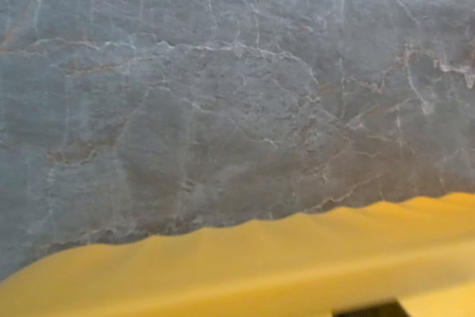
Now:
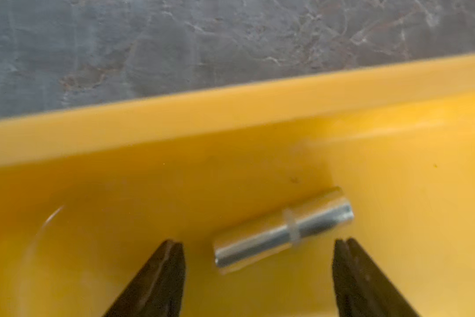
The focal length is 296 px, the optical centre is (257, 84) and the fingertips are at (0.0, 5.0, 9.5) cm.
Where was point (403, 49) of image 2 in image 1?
[398, 136]
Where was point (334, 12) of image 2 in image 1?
[333, 95]
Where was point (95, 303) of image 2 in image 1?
out of view
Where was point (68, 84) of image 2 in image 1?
[55, 159]
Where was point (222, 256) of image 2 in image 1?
out of view
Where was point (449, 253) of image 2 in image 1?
out of view
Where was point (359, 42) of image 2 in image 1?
[355, 127]
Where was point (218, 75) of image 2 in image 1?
[212, 155]
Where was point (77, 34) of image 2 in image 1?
[69, 106]
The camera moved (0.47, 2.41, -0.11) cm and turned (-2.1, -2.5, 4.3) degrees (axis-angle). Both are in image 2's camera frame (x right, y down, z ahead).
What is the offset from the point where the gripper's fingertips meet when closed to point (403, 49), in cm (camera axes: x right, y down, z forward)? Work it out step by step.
Same point in image 1: (398, 136)
Lens distortion: small, but non-square pixels can throw off triangulation
Depth ≈ 12.0 cm
Right of the camera = (x − centre x) × depth ÷ focal length = (403 − 257) × 12.0 ÷ 296 = 5.9 cm
Down from the camera = (y − centre y) × depth ÷ focal length = (49 − 84) × 12.0 ÷ 296 = -1.4 cm
From the fingertips = (right, down, depth) − fingertips = (5.9, -1.4, 12.0) − (0.0, 5.0, 9.5) = (5.9, -6.4, 2.5) cm
If I closed now, would that point be between the fingertips? no
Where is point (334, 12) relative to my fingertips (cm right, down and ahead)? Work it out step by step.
Same point in image 1: (333, 95)
Lens distortion: small
Corrected for the turn = (333, 95) rotated by (2.1, 2.5, -4.3) degrees = (347, 78)
Parallax in y = 78 − 12 = 66 px
Pixels from centre = 78 − 84 = -6 px
Depth = (focal length × move down − pixels from centre × move ahead) ÷ parallax = (296 × 2.41 − (-6) × (-0.11)) ÷ 66 = (713.36 − 0.66) ÷ 66 = 712.7 ÷ 66 = 10.8 cm
Right of the camera ≈ 2.8 cm
Down from the camera ≈ -2.4 cm
From the fingertips = (right, down, depth) − fingertips = (2.8, -2.4, 10.8) − (0.0, 5.0, 9.5) = (2.8, -7.4, 1.3) cm
If I closed now, would that point be between the fingertips? no
